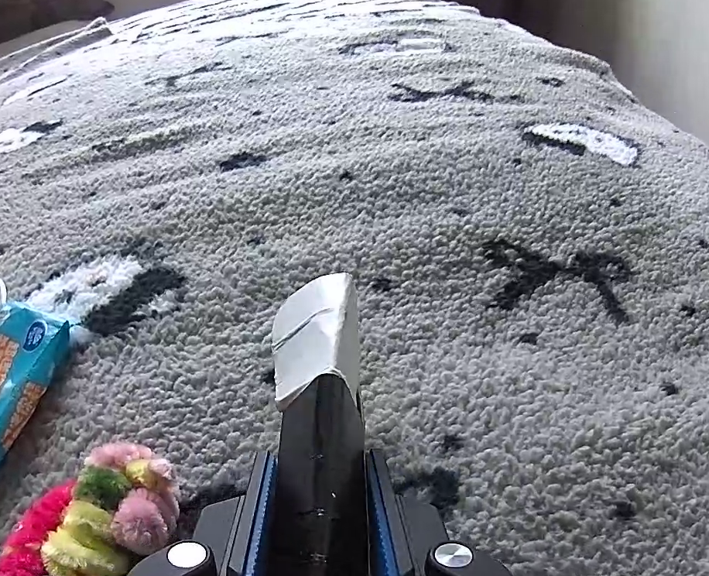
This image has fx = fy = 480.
> Taking the black carton at [319, 537] as the closer one, how much farther is point [77, 183], in inches? Number only.
7.4
> what depth is point [140, 80] at
Use inches. Number only.
16.5
> I want to know how far point [313, 351] is from the camera. Use inches. Number only.
5.0
> I'm checking: point [84, 529] further than 3 inches from the camera?
yes
> Range to point [531, 97], in inches? Number only.
14.4
> Does the camera see point [528, 529] at a greater distance than point [409, 168]?
no
